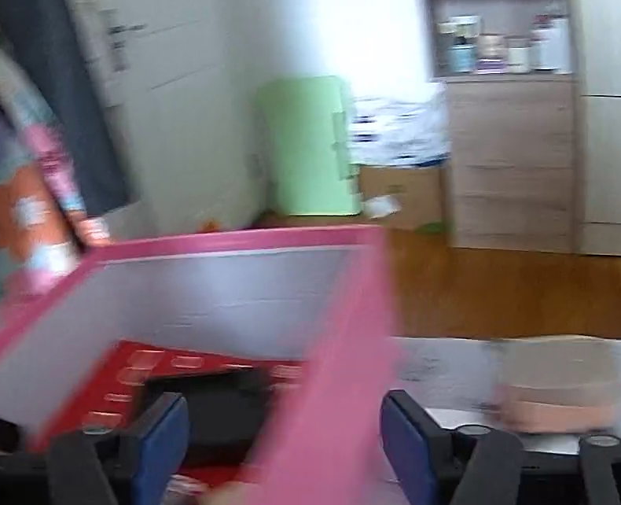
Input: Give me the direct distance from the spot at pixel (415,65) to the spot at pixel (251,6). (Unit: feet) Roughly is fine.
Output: 2 ft.
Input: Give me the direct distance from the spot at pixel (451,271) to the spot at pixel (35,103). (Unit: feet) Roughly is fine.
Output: 5 ft.
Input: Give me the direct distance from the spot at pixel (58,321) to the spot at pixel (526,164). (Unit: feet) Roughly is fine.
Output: 6 ft.
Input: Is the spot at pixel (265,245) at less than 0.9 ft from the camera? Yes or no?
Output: No.
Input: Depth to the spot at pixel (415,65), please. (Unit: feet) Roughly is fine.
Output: 7 ft.
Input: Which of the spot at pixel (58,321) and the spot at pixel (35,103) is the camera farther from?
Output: The spot at pixel (35,103).
